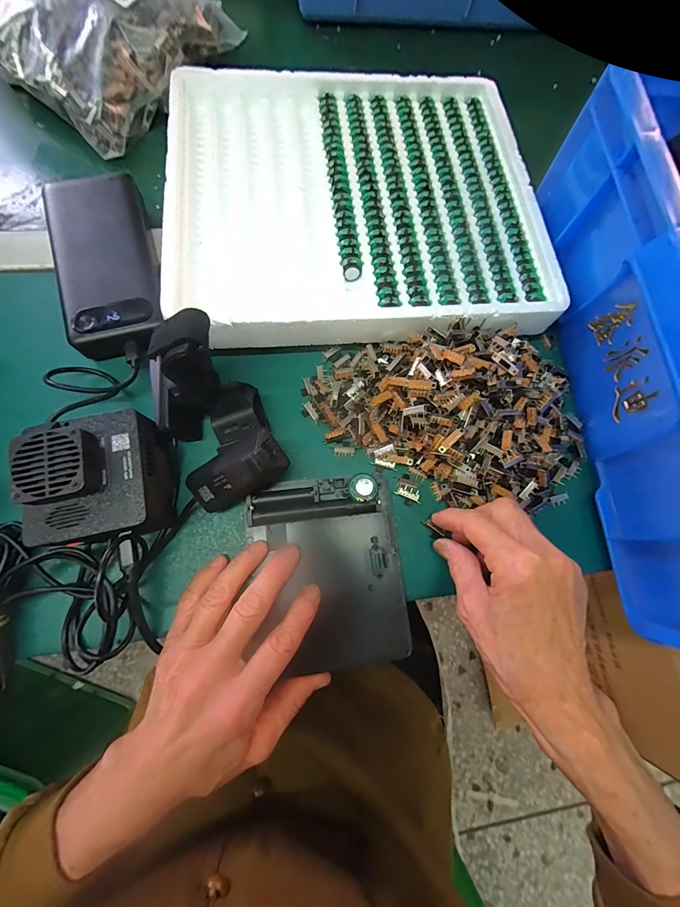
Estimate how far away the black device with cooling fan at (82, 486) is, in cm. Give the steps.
Edge pixels: (10, 491), (177, 465)
True size ≈ 11.1 cm
Size in pixels = sqrt((177 - 10)^2 + (491 - 465)^2) = 169 px
Focal length ≈ 340 px
Depth = focal length * true size / size in pixels = 340 * 11.1 / 169 = 22.3 cm
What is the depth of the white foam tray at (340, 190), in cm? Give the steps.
Edge pixels: (160, 267), (560, 267)
True size ≈ 35.1 cm
Size in pixels = 560 - 160 = 400 px
Depth = focal length * true size / size in pixels = 340 * 35.1 / 400 = 29.8 cm
